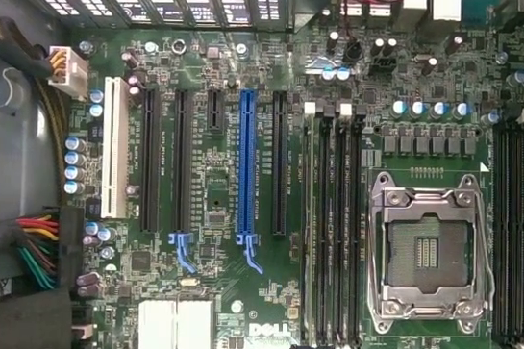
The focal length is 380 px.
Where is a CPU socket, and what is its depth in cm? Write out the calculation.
Position in the image: (428, 257)
Edge pixels: (430, 188), (430, 319)
Size in the image = 319 - 188 = 131 px
Physical size: about 8.5 cm
Distance from the camera = focal length * physical size / size in the image = 380 * 8.5 / 131 = 24.7 cm
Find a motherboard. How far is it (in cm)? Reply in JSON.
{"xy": [311, 186], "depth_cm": 24.7}
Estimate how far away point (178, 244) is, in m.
0.232
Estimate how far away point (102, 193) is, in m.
0.231
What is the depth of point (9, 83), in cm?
19.7
